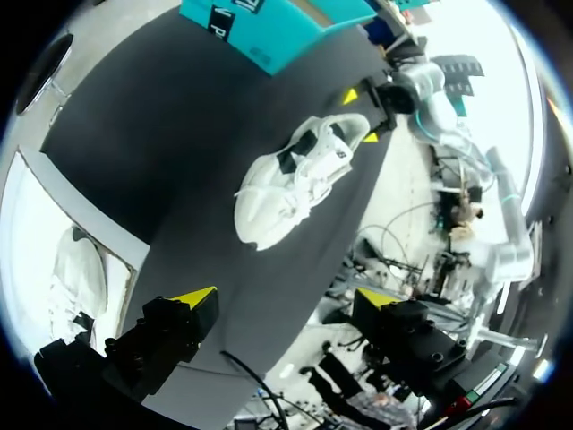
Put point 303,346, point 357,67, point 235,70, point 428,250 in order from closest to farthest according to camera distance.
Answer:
1. point 235,70
2. point 357,67
3. point 303,346
4. point 428,250

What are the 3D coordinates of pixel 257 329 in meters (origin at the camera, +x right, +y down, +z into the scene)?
(-0.063, 0.231, 0.349)

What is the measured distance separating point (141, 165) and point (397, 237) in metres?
2.638

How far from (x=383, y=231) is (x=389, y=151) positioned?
931 millimetres

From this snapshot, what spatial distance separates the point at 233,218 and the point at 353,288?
3.567ft

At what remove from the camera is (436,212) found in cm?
326.0

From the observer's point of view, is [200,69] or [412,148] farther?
[412,148]

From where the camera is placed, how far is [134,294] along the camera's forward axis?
0.215 m

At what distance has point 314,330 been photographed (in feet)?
5.219

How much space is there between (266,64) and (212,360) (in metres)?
0.601

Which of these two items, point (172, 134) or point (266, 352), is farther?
point (266, 352)

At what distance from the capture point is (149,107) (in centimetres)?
19.3

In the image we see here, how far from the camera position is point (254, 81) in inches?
10.91

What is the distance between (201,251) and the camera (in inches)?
10.84

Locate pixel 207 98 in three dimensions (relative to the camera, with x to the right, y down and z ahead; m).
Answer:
(-0.130, -0.197, 0.241)

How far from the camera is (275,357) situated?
1.279 feet

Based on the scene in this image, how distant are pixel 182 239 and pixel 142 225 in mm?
68

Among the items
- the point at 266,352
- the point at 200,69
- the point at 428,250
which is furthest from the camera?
the point at 428,250

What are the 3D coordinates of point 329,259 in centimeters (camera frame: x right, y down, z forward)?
(9.8, 9.3, 43.0)

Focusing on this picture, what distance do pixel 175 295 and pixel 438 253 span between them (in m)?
6.015

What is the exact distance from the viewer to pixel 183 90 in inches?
8.53

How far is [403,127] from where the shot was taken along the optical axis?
6.762 feet

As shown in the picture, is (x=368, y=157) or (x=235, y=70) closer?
(x=235, y=70)
